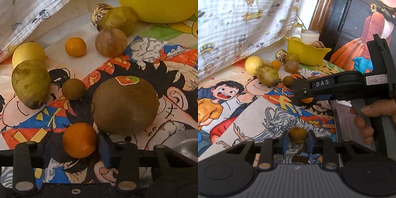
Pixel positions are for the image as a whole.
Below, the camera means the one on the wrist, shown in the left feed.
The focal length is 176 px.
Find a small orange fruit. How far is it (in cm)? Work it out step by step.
Position in the image: (79, 139)
Edge pixels: (63, 148), (95, 132)
Size in the image = √((95 − 63)² + (148 − 132)²) = 36 px
Actual size ≈ 3.2 cm
Distance from the camera = focal length × actual size / size in the image = 176 × 3.2 / 36 = 15.6 cm
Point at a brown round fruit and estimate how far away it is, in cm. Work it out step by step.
Position in the image: (110, 41)
Edge pixels: (94, 43), (127, 43)
Size in the image = 127 − 94 = 33 px
Actual size ≈ 4.8 cm
Distance from the camera = focal length × actual size / size in the image = 176 × 4.8 / 33 = 25.6 cm
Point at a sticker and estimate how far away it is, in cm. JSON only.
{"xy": [127, 80], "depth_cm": 14.6}
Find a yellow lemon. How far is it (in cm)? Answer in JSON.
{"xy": [28, 52], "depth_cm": 25.1}
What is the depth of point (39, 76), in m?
0.205
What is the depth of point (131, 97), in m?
0.135
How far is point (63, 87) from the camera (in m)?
0.208
